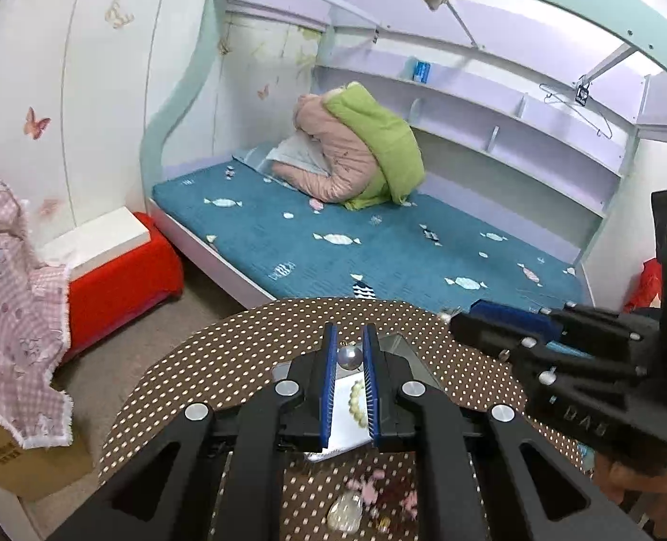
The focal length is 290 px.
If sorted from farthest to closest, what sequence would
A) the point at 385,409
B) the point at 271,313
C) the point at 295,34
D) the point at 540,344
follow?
the point at 295,34, the point at 271,313, the point at 540,344, the point at 385,409

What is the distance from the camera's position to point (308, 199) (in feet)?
4.28

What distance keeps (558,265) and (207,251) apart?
1666 millimetres

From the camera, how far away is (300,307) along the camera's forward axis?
0.40 meters

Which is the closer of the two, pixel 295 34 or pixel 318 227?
pixel 318 227

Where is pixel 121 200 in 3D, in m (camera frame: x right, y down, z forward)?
(-0.986, -0.310, 1.059)

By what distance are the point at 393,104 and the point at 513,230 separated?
3.277 feet

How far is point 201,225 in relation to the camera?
3.312 feet

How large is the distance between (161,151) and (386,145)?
104.8 centimetres

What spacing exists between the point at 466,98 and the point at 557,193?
696mm

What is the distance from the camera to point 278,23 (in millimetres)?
1157

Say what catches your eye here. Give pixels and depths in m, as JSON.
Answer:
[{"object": "pearl bead", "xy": [350, 357], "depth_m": 0.121}]

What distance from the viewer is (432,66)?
1263mm

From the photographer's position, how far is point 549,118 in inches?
40.50

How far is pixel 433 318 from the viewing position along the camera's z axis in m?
0.43

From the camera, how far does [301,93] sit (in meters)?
1.64

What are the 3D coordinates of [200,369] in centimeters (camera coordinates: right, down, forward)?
(-15.2, 11.4, 29.5)

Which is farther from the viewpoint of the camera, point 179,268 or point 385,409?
point 179,268
